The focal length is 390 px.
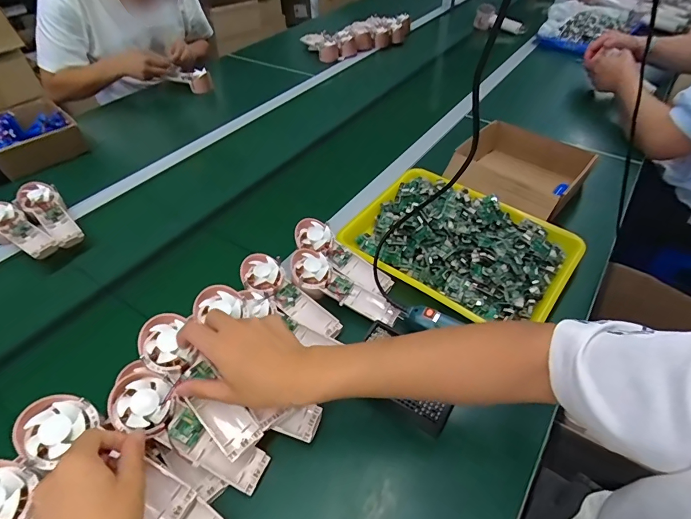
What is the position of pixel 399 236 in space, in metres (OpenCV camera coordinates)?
(0.087, -0.036, 0.628)

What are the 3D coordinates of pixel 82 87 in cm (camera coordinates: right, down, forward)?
(-75.5, -49.4, 111.8)

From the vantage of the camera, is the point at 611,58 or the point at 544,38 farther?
the point at 544,38

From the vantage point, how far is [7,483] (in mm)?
343

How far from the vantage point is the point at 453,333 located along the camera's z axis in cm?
37.8

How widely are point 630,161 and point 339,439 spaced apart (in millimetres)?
796

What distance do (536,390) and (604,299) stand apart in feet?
2.565

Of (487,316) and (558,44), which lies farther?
(558,44)

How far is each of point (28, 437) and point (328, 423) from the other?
0.291 m

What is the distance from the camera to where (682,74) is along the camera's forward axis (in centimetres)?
103.8

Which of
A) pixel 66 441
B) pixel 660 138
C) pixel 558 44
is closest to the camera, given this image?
pixel 66 441

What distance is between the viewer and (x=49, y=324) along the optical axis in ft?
1.951

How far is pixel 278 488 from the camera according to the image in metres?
0.412

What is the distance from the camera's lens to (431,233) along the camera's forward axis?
0.610 metres

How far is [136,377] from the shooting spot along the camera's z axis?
41.3 cm

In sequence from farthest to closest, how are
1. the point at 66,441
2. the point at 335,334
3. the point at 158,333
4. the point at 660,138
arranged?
1. the point at 660,138
2. the point at 335,334
3. the point at 158,333
4. the point at 66,441

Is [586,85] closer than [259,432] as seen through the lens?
No

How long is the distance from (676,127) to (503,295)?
23.21 inches

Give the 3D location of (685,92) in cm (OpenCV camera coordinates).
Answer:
(64.7, -31.7, 74.0)

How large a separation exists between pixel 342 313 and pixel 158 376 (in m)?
0.239

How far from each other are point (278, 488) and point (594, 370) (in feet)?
1.069

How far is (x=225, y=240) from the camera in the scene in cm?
68.5

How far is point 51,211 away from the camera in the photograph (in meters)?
0.706
